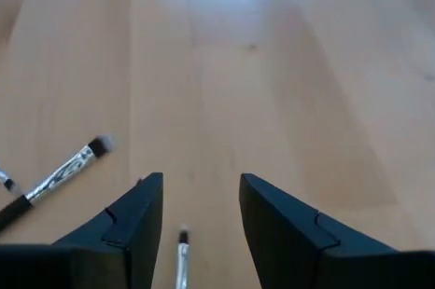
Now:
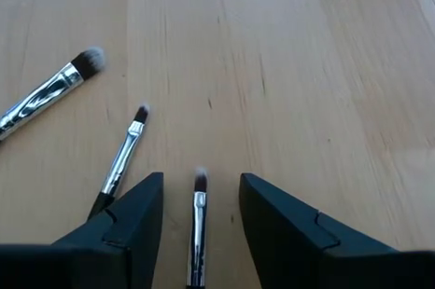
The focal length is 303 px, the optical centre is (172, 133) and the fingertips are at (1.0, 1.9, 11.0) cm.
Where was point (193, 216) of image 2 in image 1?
[177, 262]
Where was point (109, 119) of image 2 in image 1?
[114, 189]
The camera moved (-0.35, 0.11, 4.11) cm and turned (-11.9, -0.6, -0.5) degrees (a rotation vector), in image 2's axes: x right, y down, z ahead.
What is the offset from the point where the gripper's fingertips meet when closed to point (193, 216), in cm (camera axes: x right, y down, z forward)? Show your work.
Match in image 1: (177, 262)
Lens distortion: small
Corrected for the turn = (177, 262) rotated by (11.9, 0.6, 0.5) degrees = (179, 193)
Disparity in y = 193 - 216 = -23 px
Pixels from centre = 193 - 133 = 60 px
Depth = (focal length * move down - pixels from centre * move ahead) / disparity = (303 * 0.11 - 60 * 4.11) / (-23) = (33.33 - 246.6) / (-23) = -213.27 / (-23) = 9.3 cm
Right of the camera = (x - centre x) * depth / focal length = (193 - 172) * 9.3 / 303 = 0.6 cm
Down from the camera = (y - centre y) * depth / focal length = (216 - 133) * 9.3 / 303 = 2.5 cm
From the fingertips = (right, down, depth) - fingertips = (0.6, 2.5, 9.3) - (1.0, 1.9, 11.0) = (-0.4, 0.6, -1.7) cm
Between the fingers? yes
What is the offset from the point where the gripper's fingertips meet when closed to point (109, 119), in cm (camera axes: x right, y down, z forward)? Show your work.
Match in image 1: (114, 189)
Lens distortion: small
Corrected for the turn = (114, 189) rotated by (11.9, 0.6, 0.5) degrees = (118, 125)
Disparity in x = 118 - 109 = 9 px, too small to triangulate
Depth by eye ≈ 11.3 cm
Right of the camera = (x - centre x) * depth / focal length = (109 - 172) * 11.3 / 303 = -2.3 cm
Down from the camera = (y - centre y) * depth / focal length = (119 - 133) * 11.3 / 303 = -0.5 cm
From the fingertips = (right, down, depth) - fingertips = (-2.3, -0.5, 11.3) - (1.0, 1.9, 11.0) = (-3.3, -2.4, 0.3) cm
Between the fingers? no
